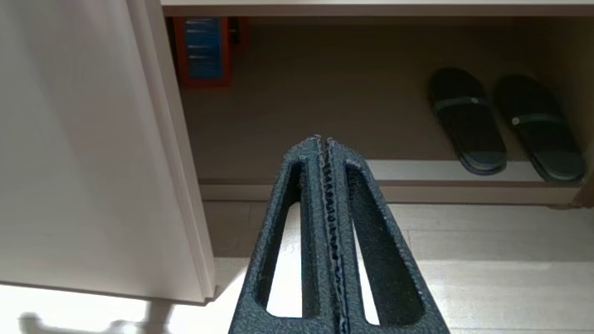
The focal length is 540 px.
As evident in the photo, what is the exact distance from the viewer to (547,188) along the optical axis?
0.991m

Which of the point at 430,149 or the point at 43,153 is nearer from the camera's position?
the point at 43,153

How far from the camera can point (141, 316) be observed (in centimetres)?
86.8

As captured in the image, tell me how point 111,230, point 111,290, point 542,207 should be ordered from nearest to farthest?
point 111,230
point 111,290
point 542,207

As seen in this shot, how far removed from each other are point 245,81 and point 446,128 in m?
0.434

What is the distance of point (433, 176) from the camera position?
1.007 meters

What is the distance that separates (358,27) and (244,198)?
0.515m

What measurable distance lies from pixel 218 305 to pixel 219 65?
514mm

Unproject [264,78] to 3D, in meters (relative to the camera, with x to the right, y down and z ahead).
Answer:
(-0.075, -0.193, 1.178)

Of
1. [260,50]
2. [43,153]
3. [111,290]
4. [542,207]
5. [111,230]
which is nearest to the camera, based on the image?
[43,153]

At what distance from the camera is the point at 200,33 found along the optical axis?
108.5 cm

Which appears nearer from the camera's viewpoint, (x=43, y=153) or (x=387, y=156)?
(x=43, y=153)

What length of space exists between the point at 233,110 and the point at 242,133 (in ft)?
0.222

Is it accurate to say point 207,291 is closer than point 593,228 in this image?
Yes

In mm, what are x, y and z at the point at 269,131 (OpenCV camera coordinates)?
(-59, -71, 1086)

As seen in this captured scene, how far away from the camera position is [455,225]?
999 millimetres

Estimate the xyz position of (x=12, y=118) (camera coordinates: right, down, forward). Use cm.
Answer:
(-33.0, -5.6, 60.4)

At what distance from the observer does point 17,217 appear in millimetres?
750

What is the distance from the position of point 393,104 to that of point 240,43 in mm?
383

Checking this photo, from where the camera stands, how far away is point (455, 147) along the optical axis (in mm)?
1039

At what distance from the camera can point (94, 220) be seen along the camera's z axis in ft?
2.413

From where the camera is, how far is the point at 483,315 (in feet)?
2.882

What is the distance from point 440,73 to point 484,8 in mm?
436
